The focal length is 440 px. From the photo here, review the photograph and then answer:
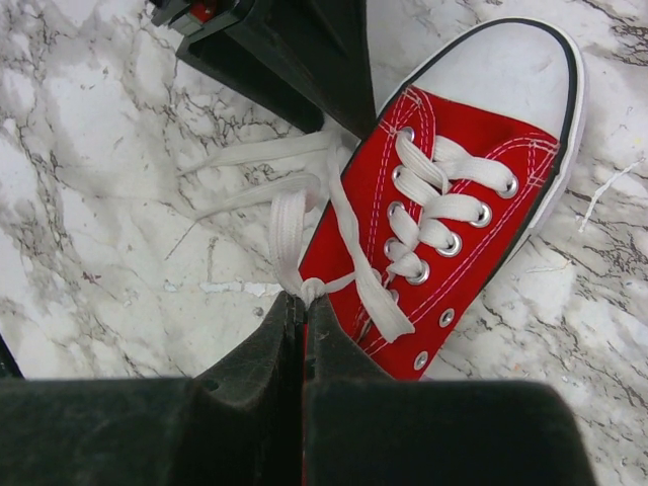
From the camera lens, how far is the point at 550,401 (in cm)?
3.3

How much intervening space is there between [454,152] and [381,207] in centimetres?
3.8

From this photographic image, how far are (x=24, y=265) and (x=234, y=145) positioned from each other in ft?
0.546

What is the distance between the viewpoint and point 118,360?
257 mm

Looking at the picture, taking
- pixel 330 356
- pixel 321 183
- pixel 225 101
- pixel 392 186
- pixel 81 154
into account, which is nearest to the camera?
pixel 330 356

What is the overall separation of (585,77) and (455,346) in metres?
0.127

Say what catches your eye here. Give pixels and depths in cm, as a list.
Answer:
- shoe (443, 218): 16.7 cm

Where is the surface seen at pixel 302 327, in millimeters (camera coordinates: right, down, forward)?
(-5, 21, 108)

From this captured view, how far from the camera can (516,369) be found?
199 millimetres

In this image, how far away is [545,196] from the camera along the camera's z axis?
17.4cm

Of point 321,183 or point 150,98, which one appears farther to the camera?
point 150,98

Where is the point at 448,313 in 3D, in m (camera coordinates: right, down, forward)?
(0.047, 0.027, 0.166)

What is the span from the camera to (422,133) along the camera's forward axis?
0.609 feet

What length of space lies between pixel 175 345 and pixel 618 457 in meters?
0.221

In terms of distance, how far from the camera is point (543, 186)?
0.559ft

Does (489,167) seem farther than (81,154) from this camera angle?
No

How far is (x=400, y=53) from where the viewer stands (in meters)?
0.238

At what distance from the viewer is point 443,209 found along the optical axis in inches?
6.53
